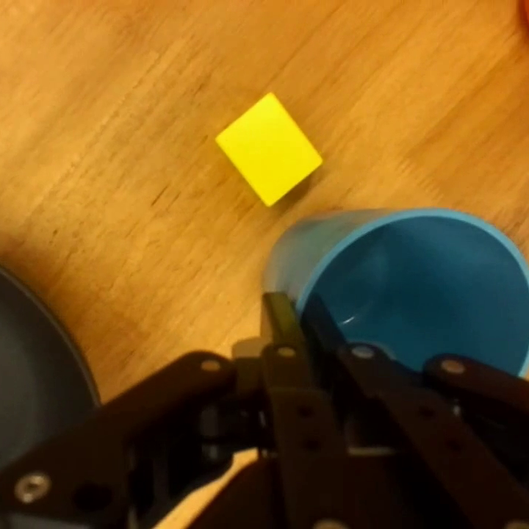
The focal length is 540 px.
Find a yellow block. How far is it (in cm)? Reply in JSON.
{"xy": [264, 142], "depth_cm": 20.8}
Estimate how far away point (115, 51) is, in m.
0.227
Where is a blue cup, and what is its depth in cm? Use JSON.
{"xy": [416, 274], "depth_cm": 20.8}
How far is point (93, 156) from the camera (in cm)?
23.3
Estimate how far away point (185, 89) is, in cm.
23.1
